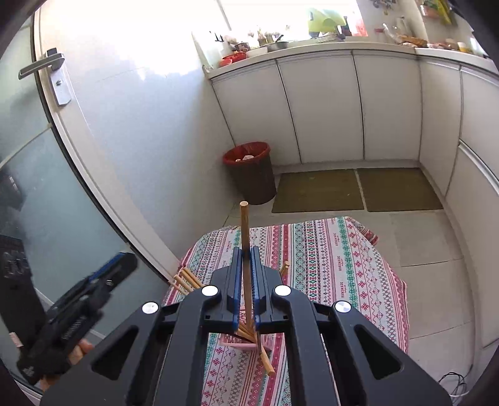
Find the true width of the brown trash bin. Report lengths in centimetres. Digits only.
22.7
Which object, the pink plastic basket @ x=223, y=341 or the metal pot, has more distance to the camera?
metal pot
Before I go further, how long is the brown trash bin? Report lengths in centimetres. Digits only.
37.0
